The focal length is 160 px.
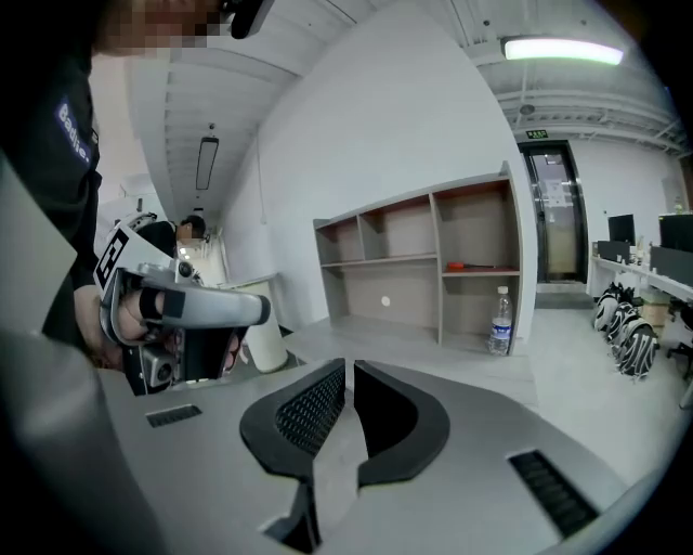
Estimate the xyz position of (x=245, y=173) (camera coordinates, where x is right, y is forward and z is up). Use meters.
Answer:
(-1.391, 1.800, 1.418)

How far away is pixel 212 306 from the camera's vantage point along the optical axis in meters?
0.09

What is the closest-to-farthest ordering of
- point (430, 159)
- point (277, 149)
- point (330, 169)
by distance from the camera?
point (430, 159), point (330, 169), point (277, 149)

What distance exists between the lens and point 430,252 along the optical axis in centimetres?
63.2

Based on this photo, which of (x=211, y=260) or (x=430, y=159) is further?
(x=211, y=260)

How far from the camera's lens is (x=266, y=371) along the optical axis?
1112 mm

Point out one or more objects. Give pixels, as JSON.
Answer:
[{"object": "water bottle", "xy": [498, 319]}]

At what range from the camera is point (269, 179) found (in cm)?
137.5

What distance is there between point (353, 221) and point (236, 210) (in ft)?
8.07

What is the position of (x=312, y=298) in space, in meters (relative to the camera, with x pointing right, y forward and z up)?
(-0.273, 1.260, -0.163)

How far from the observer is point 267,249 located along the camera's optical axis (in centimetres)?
164.1

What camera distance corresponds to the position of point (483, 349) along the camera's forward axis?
0.45m

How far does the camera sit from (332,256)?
955 mm

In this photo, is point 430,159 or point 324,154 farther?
point 324,154

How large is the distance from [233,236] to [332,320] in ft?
9.15

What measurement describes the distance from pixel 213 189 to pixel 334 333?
349.7 centimetres

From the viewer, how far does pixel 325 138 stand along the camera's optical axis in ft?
2.77

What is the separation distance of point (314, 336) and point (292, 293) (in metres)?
0.76
